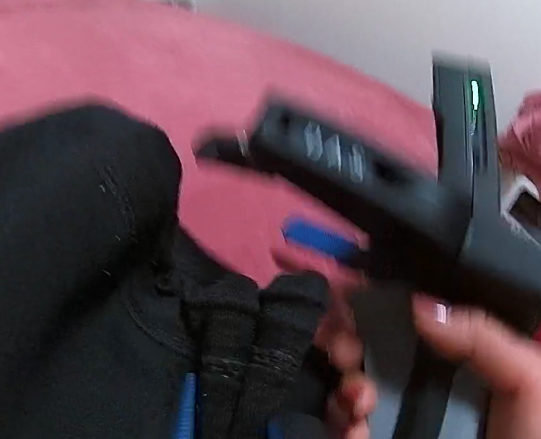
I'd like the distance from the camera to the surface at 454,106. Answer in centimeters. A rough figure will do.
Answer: ~14 cm
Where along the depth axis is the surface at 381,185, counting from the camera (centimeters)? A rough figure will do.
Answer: ~12 cm
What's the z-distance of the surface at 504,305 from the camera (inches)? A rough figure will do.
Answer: ~4 in
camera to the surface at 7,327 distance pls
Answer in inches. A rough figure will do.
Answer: ~4 in
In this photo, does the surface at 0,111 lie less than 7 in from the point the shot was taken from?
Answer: nope
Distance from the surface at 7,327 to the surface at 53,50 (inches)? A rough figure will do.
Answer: ~25 in
